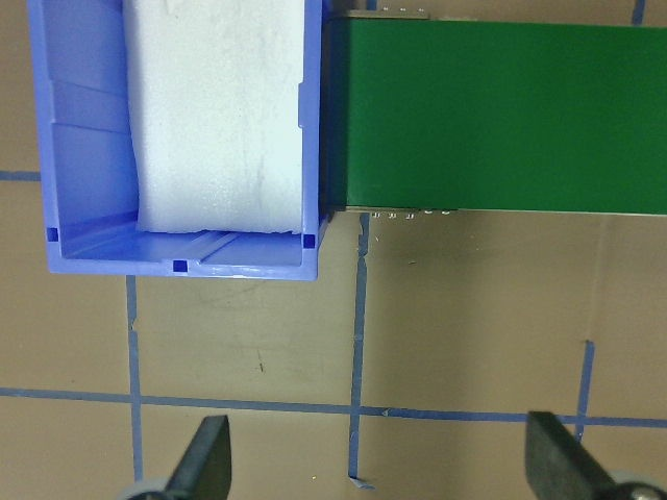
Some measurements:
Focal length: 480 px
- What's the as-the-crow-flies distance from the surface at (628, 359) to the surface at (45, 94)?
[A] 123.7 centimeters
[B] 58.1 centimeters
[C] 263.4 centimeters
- B
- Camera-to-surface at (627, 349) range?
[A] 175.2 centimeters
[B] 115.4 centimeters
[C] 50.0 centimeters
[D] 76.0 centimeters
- C
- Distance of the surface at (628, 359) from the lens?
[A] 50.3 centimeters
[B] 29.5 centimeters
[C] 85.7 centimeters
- A
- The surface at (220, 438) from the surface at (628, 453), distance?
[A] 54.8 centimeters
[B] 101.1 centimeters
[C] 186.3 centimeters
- A
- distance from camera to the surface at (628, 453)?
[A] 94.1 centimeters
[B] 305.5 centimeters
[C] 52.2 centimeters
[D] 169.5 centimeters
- C
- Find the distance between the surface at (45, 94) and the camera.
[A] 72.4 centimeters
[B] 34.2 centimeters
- B
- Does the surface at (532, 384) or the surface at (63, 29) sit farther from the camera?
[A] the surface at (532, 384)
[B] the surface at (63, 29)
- A
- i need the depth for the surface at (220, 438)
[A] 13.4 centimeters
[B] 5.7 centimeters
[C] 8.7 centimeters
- A
